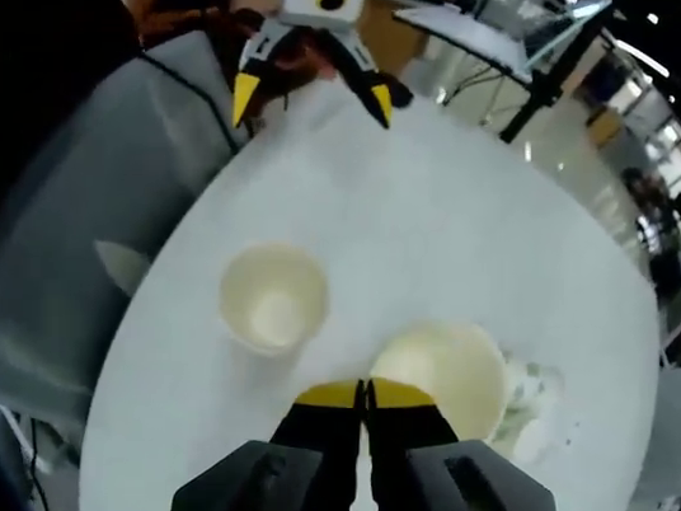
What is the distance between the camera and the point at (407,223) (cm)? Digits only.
30.9
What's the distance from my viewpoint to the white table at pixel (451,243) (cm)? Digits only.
31.1
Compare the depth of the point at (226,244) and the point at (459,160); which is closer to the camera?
point at (226,244)
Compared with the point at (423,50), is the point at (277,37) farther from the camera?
Nope
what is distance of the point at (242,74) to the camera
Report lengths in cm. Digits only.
19.6
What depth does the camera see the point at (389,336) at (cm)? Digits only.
25.2
